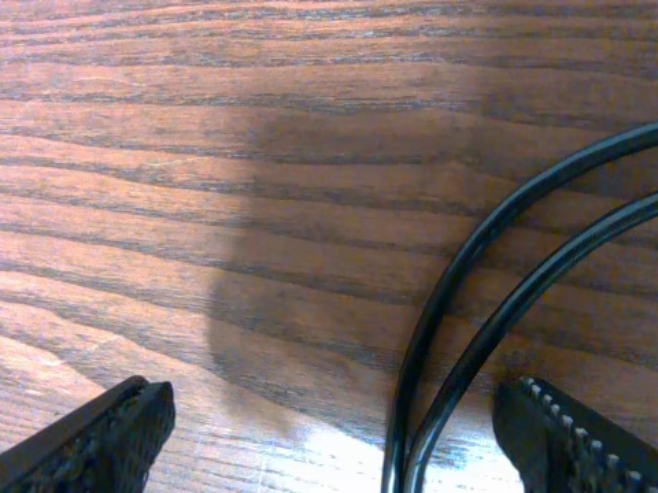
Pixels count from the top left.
Question: What depth would a depth sensor at the camera report for the wooden table at [100, 163] in centimeters? No need to be exact. Digits only.
Answer: 12

Question: From where this photo was taken, how far away is the surface at [395, 66] in centimeters? No need to be exact. Digits only.
Answer: 10

Question: How far is the surface at [572, 347] from me, looking through this camera in centimeters? No need to be exact. Digits only.
Answer: 9

Question: Estimate depth: the surface at [291, 462]. Report lengths in centimeters. No need to be exact. Digits only.
Answer: 11

Question: Give an estimate of the distance between the surface at [455, 397] and the wooden table at [100, 163]. Report lengths in centimeters. No need to be exact. Digits only.
Answer: 11

Question: How far apart, point to point, are the surface at [575, 252] and the surface at [572, 347] in centimeters? No need to be exact. Digits only.
Answer: 2

